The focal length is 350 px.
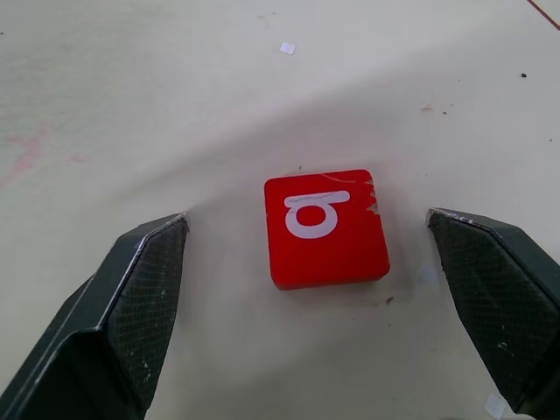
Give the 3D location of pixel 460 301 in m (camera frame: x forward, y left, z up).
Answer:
(0.083, -0.045, -0.022)

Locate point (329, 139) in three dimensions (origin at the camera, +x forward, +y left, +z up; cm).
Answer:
(12.0, -1.9, 2.5)

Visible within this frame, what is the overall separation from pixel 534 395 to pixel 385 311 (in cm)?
3.8

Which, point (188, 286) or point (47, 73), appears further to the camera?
point (47, 73)

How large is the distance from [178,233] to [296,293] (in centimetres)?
3.7

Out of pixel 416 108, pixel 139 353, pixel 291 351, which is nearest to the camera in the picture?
pixel 139 353

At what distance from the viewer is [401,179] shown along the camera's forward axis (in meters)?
0.11

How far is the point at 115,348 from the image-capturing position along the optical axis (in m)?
0.06

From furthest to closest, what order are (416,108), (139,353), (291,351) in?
1. (416,108)
2. (291,351)
3. (139,353)

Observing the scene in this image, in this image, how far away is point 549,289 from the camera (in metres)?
0.06

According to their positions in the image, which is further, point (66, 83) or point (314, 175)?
point (66, 83)

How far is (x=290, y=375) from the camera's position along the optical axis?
90 millimetres

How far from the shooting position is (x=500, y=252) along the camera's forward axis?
0.226 feet

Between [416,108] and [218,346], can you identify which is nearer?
[218,346]

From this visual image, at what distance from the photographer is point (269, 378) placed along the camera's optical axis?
0.294 ft

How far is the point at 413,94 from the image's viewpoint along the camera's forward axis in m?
0.13

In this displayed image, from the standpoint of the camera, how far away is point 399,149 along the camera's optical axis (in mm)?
117

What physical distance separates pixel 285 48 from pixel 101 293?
116mm

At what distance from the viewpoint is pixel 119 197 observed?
11.4 cm

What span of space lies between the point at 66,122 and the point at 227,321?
9.7 centimetres

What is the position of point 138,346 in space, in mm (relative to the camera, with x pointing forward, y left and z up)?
(66, 26, -26)

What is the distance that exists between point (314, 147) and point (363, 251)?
0.142 ft

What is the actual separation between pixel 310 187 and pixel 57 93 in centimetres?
10.9
